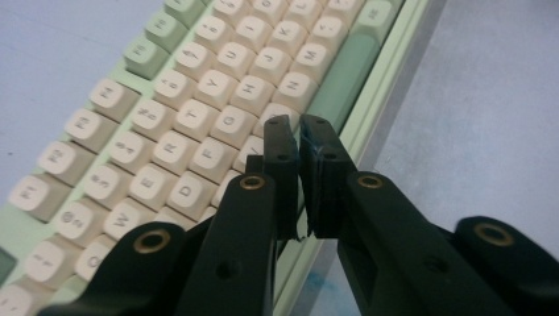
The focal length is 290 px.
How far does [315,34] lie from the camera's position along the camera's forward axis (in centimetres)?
14.4

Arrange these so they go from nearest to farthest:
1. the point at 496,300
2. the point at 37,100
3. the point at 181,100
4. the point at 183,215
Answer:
the point at 496,300 < the point at 183,215 < the point at 181,100 < the point at 37,100

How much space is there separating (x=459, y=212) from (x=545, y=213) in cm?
3.4

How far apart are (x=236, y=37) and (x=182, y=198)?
88mm

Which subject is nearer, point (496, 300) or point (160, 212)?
point (496, 300)

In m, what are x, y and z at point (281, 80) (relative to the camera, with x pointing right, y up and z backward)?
(0.001, 0.039, -0.143)

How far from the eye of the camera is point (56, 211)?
0.13 meters

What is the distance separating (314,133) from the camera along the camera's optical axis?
0.10 metres

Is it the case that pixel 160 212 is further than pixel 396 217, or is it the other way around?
pixel 160 212

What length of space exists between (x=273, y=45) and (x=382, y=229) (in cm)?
11.6

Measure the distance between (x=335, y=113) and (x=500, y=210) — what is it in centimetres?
8.5

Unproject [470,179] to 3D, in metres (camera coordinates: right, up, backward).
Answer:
(0.089, -0.010, -0.134)

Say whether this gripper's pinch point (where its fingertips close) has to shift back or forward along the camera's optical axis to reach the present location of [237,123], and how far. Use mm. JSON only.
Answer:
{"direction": "forward", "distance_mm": 24}

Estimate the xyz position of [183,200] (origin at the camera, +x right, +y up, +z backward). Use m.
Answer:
(-0.041, -0.018, -0.122)

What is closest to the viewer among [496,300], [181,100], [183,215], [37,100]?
[496,300]

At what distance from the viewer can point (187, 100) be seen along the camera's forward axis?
0.14 meters

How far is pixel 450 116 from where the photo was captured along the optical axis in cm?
14.7

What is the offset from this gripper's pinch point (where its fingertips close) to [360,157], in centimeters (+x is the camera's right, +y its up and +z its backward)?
(3.5, -0.4, -3.2)

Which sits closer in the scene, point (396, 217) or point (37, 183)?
point (396, 217)

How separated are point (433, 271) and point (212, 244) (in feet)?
0.14

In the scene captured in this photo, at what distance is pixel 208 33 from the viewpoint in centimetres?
15.1

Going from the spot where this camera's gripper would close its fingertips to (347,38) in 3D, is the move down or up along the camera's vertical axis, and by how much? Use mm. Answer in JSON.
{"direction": "up", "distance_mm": 56}

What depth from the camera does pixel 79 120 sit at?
13.8 centimetres

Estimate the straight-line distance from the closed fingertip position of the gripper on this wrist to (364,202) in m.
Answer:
0.04

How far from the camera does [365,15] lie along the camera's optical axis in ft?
0.47

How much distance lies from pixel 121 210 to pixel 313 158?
0.293 ft

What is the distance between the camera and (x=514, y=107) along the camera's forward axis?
14.3 centimetres
